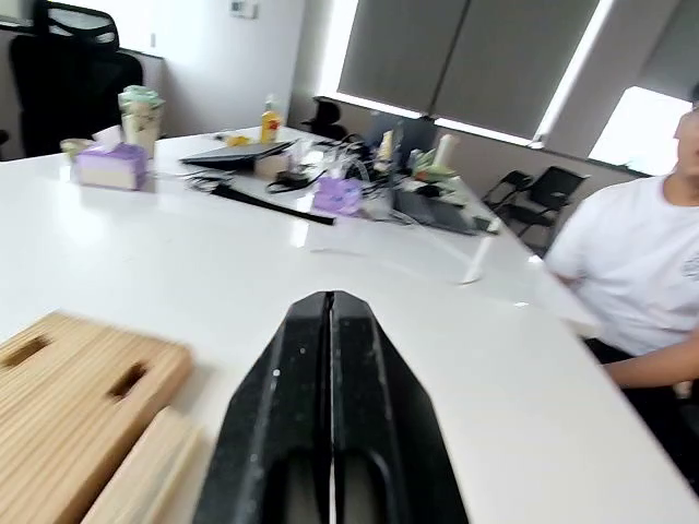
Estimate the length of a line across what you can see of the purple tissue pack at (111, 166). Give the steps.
Actual span ~ 6.9 cm
Edges: (109, 187), (113, 148)
Span in pixels = sqrt((113 - 109)**2 + (187 - 148)**2) = 39 px
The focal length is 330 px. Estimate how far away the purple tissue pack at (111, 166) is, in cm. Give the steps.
Depth = focal length * actual span / span in pixels = 330 * 6.9 / 39 = 58.4 cm
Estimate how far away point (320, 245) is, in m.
0.571
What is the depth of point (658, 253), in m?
0.758
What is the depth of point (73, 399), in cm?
21.9
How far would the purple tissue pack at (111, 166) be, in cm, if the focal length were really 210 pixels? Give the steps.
Depth = focal length * actual span / span in pixels = 210 * 6.9 / 39 = 37.2 cm
